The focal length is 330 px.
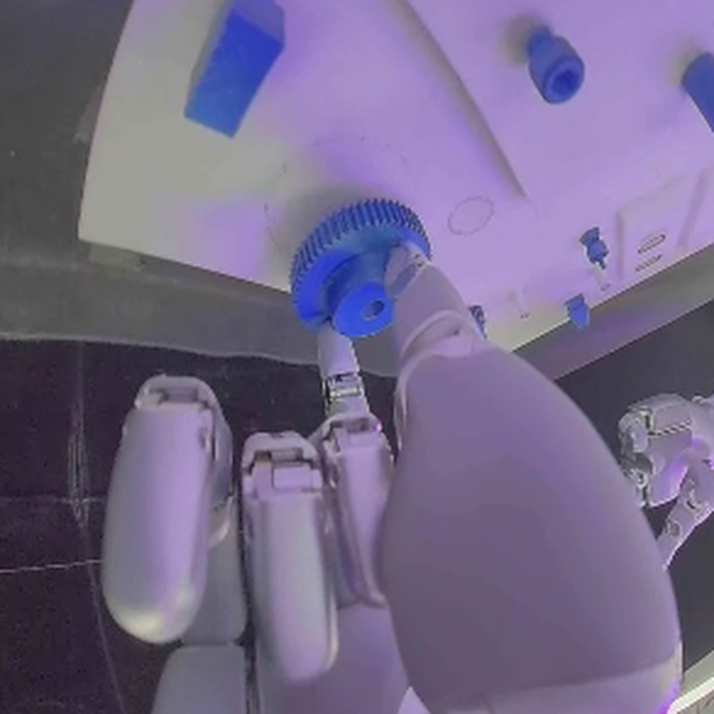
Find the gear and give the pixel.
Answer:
(358, 262)

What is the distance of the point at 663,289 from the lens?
0.975ft

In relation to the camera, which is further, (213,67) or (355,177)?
(355,177)

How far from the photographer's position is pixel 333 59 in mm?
79

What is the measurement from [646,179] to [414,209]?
0.14 metres

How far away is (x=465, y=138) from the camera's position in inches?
4.30

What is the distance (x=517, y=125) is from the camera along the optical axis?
0.292ft

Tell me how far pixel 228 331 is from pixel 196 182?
0.338 ft

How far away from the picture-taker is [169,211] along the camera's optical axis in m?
0.11

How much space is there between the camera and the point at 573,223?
165mm

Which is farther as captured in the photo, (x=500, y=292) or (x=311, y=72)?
(x=500, y=292)

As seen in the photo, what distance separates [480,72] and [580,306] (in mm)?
255

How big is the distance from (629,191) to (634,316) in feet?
1.15

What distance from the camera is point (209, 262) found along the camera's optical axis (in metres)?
0.14

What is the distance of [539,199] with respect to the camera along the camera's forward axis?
0.402 feet

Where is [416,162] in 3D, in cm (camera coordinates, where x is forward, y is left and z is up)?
(11.7, -2.1, 6.0)

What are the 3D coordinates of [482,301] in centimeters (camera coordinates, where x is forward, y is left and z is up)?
(23.6, -9.4, 3.5)

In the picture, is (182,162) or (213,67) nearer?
(213,67)
